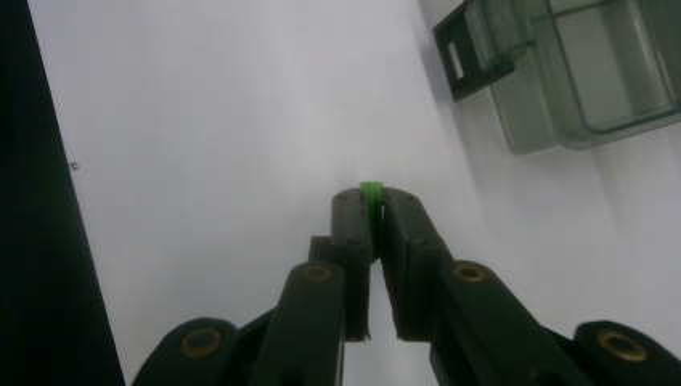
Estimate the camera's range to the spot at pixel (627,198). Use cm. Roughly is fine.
About 13 cm.
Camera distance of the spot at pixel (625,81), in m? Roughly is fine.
About 0.13 m.
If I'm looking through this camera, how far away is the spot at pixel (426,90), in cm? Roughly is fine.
About 13 cm.
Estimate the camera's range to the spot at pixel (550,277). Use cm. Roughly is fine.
About 13 cm.
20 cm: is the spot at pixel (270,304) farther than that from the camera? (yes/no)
No.
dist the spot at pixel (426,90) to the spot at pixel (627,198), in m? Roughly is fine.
About 0.09 m.
